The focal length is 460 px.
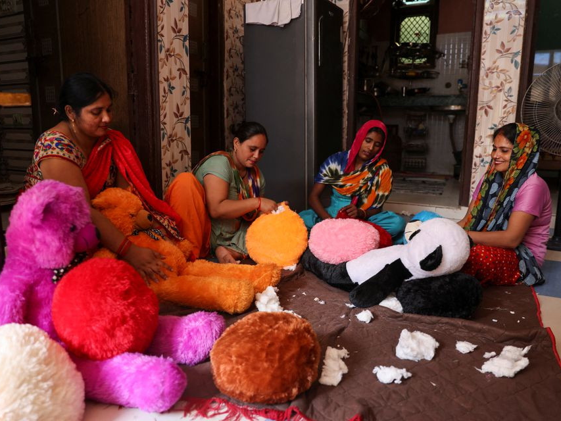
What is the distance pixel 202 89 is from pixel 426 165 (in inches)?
147

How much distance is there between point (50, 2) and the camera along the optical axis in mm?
3218

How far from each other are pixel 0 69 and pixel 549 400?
4589 mm

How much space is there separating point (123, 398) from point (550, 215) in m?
2.09

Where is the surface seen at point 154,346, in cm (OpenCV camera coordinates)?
(-39, 42, 142)

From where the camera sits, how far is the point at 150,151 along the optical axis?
108 inches

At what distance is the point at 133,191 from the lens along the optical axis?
2.12 meters

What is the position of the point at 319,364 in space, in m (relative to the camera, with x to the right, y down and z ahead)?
(0.12, 0.48, 1.42)

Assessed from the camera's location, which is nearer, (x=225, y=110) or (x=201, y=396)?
(x=201, y=396)

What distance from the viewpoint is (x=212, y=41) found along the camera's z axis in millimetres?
3756

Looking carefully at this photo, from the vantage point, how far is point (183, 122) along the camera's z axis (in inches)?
117

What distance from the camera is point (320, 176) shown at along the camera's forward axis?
9.89 ft

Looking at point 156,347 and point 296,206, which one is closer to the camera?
point 156,347

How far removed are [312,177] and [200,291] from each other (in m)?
1.94

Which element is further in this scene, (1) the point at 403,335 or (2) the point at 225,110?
(2) the point at 225,110

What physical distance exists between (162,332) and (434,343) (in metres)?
0.90

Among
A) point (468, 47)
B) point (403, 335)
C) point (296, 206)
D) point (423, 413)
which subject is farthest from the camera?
point (468, 47)

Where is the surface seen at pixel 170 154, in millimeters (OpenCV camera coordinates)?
(-701, -357, 2881)

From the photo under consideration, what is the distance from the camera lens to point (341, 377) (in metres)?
1.36

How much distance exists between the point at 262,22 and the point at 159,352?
116 inches

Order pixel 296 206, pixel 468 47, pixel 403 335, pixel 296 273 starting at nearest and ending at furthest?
1. pixel 403 335
2. pixel 296 273
3. pixel 296 206
4. pixel 468 47

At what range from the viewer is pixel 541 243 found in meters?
2.30

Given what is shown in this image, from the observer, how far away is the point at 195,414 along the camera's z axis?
1202 mm
